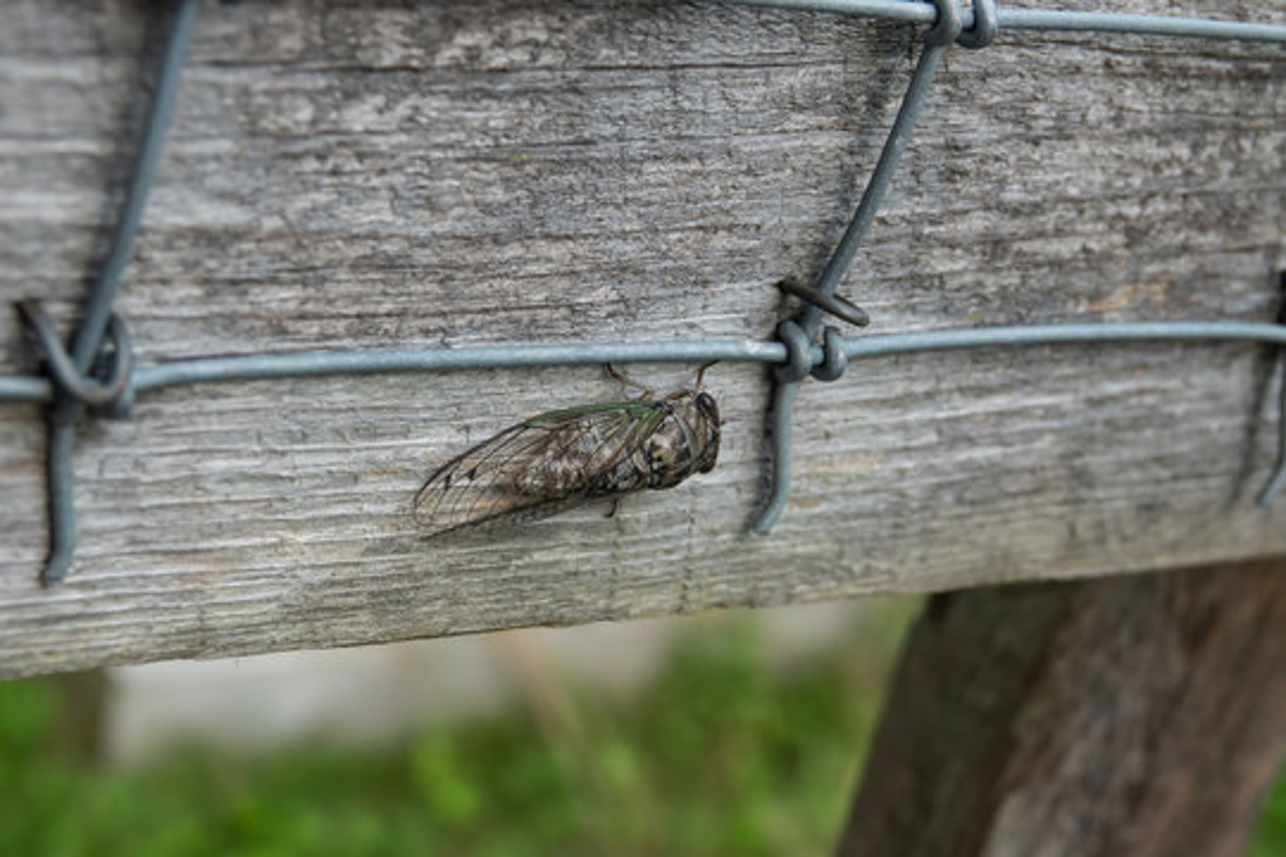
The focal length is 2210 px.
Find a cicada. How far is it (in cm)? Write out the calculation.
Pixel: (572, 460)
Endpoints: (415, 505), (718, 420)
Size in the image = sqrt((718 - 415)^2 + (505 - 420)^2) = 315 px
Actual size ≈ 5.2 cm
Depth = focal length * actual size / size in the image = 2210 * 5.2 / 315 = 36.5 cm
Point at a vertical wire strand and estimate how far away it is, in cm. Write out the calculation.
Pixel: (839, 267)
Endpoints: (753, 524), (929, 44)
Size in the image = sqrt((929 - 753)^2 + (524 - 44)^2) = 511 px
Actual size ≈ 8.2 cm
Depth = focal length * actual size / size in the image = 2210 * 8.2 / 511 = 35.5 cm
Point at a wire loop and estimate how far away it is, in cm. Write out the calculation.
Pixel: (67, 365)
Endpoints: (17, 308), (127, 391)
Size in the image = sqrt((127 - 17)^2 + (391 - 308)^2) = 138 px
Actual size ≈ 2.0 cm
Depth = focal length * actual size / size in the image = 2210 * 2.0 / 138 = 32.0 cm
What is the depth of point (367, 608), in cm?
35.9
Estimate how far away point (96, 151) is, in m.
0.310
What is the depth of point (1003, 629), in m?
0.471
